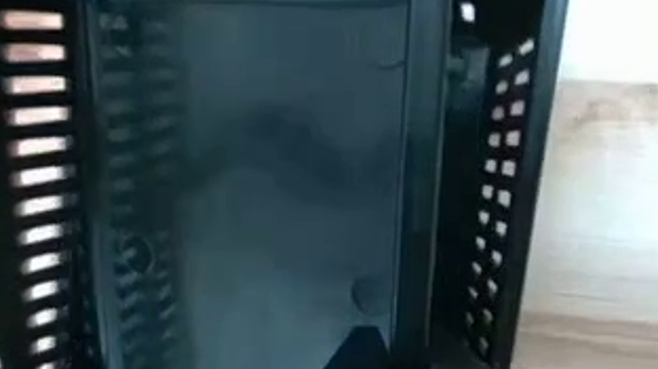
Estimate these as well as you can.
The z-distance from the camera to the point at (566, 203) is 206 mm.
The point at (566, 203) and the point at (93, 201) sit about 136 mm from each other.
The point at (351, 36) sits 160 mm from the camera.
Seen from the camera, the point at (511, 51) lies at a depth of 167 mm.
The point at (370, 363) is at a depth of 87 mm.
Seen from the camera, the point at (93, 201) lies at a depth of 179 mm.
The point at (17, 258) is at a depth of 159 mm.
